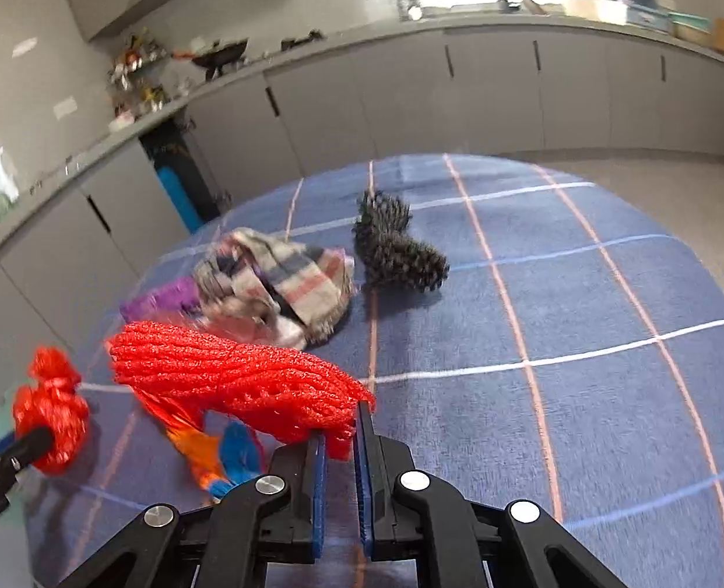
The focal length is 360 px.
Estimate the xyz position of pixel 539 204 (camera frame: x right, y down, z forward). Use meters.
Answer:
(0.159, -0.083, 0.289)

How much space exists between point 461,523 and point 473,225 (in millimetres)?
264

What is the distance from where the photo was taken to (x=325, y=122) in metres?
1.54

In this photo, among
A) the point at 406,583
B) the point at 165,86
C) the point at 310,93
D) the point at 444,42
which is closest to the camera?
the point at 406,583

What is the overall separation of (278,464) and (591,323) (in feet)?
0.64

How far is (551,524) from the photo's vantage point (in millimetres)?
57

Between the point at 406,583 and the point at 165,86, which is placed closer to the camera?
the point at 406,583

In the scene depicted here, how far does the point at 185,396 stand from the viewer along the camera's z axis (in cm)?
11.3

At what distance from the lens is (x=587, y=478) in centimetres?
12.5

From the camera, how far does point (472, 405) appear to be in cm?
17.6

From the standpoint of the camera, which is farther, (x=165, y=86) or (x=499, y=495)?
(x=165, y=86)

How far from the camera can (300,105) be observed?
148.3 centimetres

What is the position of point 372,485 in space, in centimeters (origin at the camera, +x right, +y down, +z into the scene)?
(0.3, 4.4, 7.5)

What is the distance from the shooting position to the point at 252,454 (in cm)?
14.8

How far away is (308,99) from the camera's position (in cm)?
146.3

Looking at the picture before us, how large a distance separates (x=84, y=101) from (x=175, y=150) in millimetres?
682

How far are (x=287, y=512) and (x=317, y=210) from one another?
0.34 metres

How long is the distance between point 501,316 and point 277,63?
1.59 metres

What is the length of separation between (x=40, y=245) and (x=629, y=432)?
1165 mm

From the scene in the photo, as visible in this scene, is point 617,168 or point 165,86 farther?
point 165,86

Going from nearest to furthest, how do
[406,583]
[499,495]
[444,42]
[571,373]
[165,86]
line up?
[406,583]
[499,495]
[571,373]
[444,42]
[165,86]

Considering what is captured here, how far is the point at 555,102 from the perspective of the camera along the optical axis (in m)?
1.38

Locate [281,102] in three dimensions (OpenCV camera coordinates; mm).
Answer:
(-350, -894, 1468)
